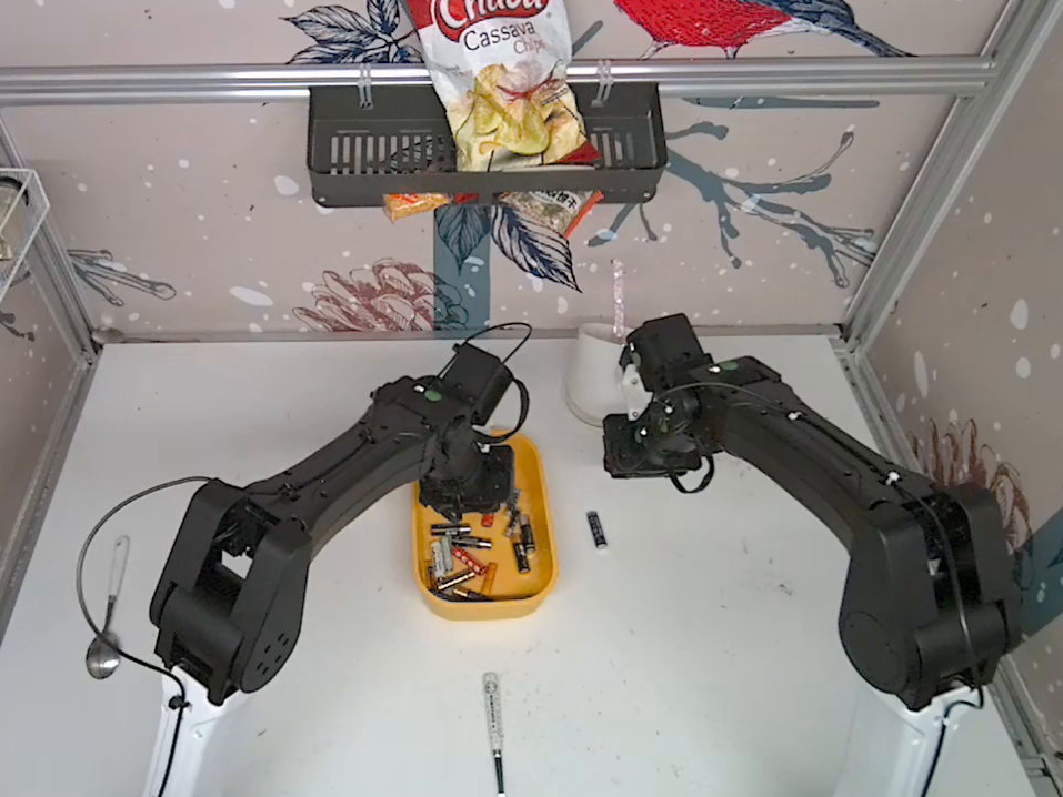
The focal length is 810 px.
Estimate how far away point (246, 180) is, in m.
1.092
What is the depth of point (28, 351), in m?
1.135
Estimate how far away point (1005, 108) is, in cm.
96.2
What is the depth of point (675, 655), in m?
0.911
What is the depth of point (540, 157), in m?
0.898
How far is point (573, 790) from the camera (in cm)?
82.5
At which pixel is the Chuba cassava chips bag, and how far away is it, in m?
(489, 9), 0.833 m
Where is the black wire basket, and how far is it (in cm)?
(387, 151), 108.4 cm
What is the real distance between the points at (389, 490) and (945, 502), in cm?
39.2
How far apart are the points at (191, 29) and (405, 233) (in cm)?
38.7
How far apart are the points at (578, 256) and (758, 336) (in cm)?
31.2
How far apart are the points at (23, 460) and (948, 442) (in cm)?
126.7
